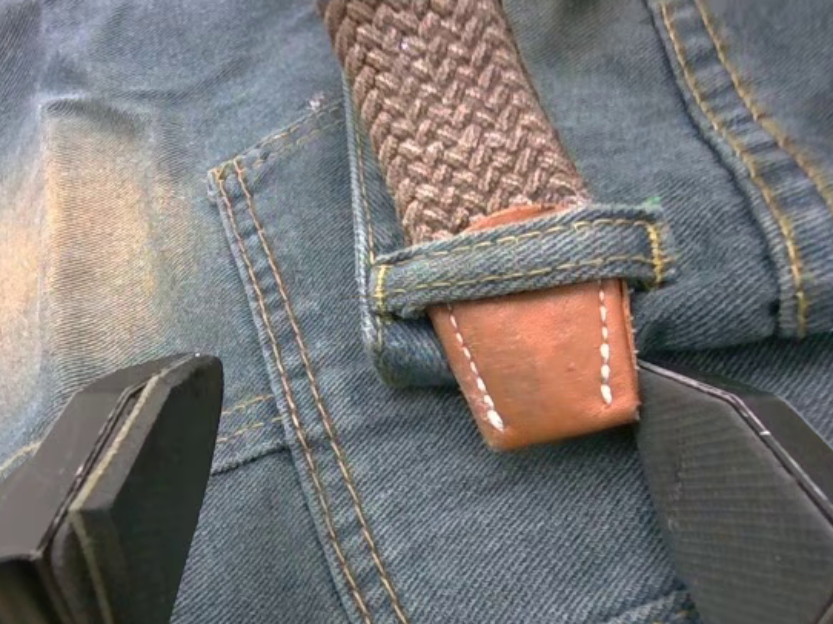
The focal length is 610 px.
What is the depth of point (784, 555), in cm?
6.2
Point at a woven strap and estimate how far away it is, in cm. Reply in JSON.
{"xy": [466, 146], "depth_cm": 9.6}
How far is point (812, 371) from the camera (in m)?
0.088
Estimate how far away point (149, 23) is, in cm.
17.1
